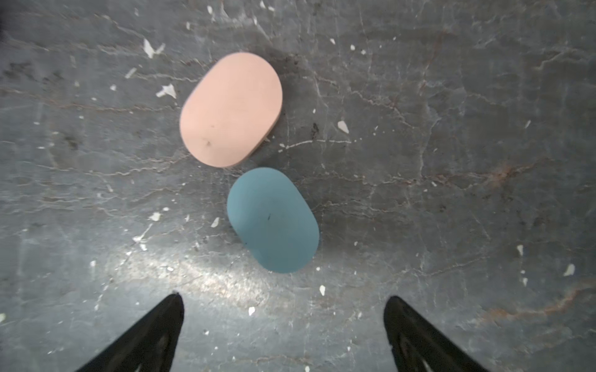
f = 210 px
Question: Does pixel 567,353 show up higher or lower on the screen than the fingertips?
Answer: In the picture, pixel 567,353 appears lower than the fingertips.

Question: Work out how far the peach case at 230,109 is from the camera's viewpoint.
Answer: Its depth is about 106 mm.

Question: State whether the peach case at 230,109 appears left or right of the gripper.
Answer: Confirmed: left.

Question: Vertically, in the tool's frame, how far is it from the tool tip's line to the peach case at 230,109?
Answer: Shift 73 mm up to line up.

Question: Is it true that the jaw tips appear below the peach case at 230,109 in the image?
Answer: Yes.

